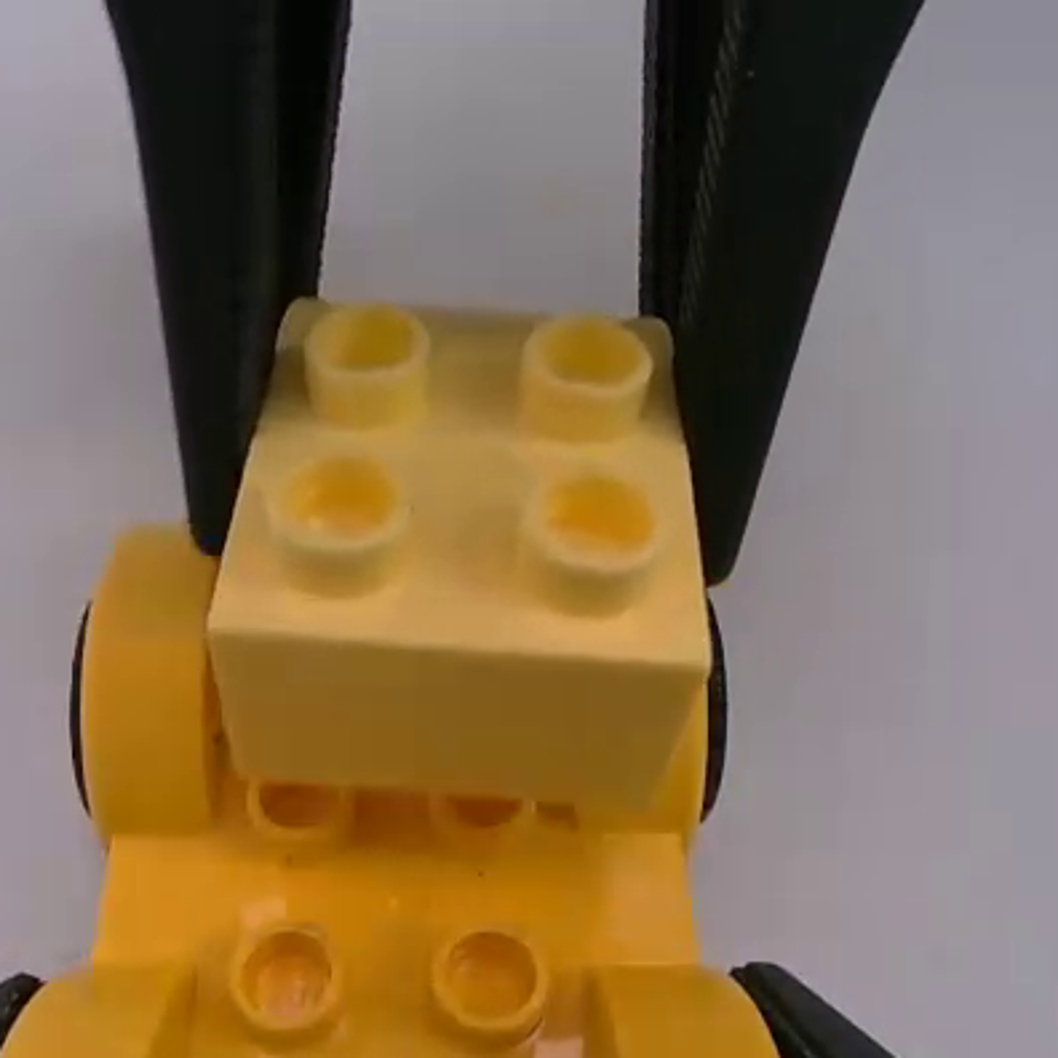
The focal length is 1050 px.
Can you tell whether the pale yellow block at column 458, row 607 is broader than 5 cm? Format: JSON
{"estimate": false}

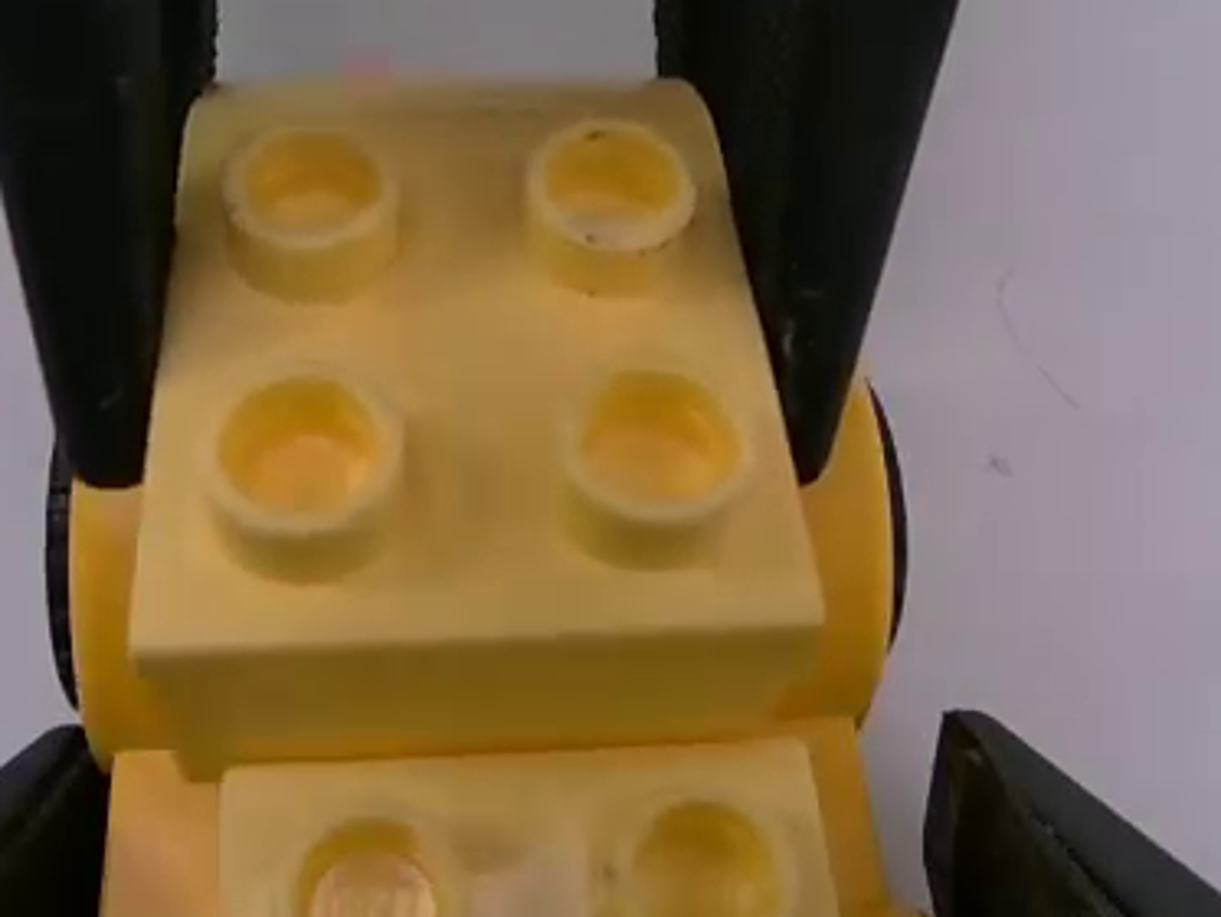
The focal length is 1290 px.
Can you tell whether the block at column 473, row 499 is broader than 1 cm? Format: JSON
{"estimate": true}

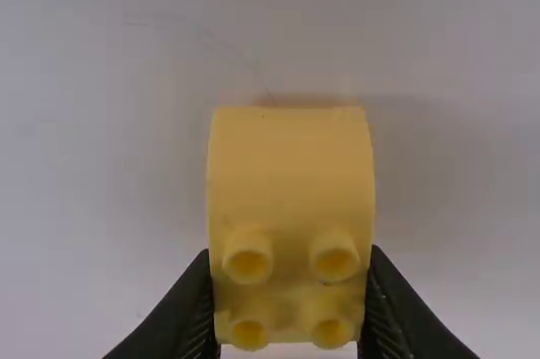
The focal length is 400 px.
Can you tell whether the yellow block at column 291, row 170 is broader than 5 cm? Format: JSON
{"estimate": false}

